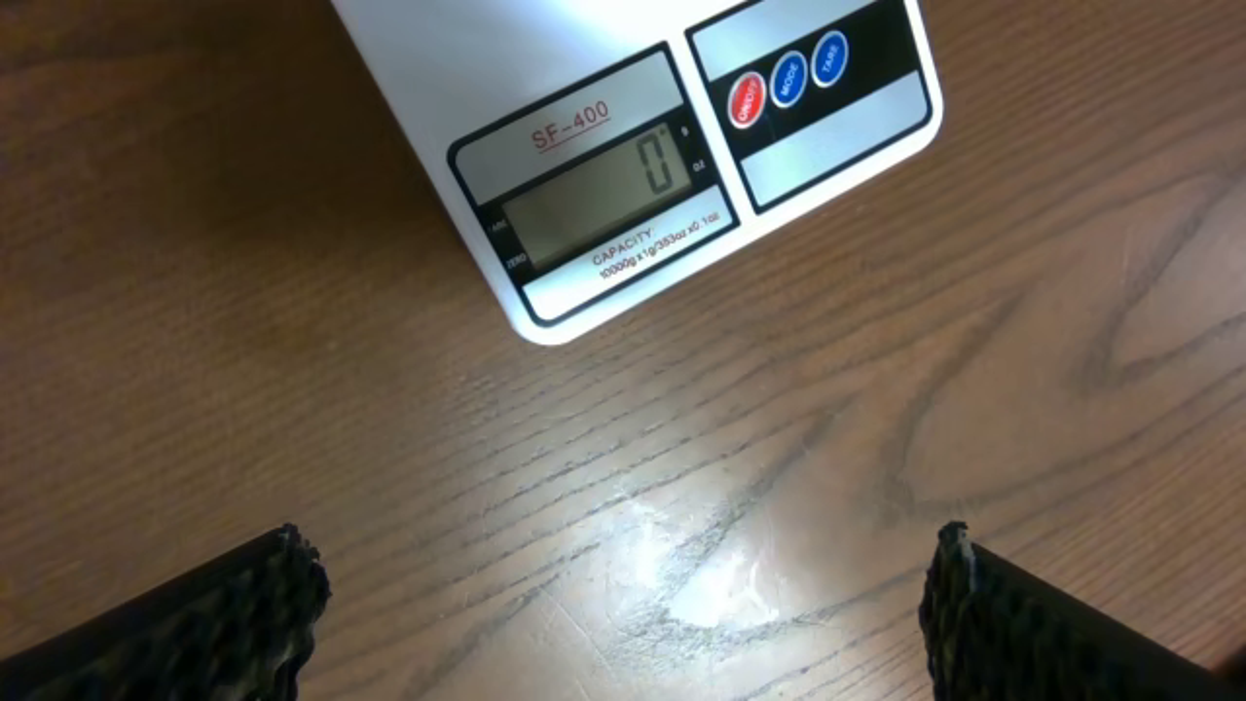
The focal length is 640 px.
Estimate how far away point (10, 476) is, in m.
0.171
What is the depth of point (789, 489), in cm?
21.9
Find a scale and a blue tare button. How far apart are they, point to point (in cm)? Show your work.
Scale: pixel (633, 129), depth ≈ 17.4 cm
Blue tare button: pixel (789, 78), depth ≈ 18.2 cm
Gap across the image ≈ 4.8 cm
Depth gap = 18.2 − 17.4 = 0.8 cm
Total distance = √(gap across the image² + depth gap²) = √(4.8² + 0.8²) = 4.9 cm
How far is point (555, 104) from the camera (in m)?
0.167
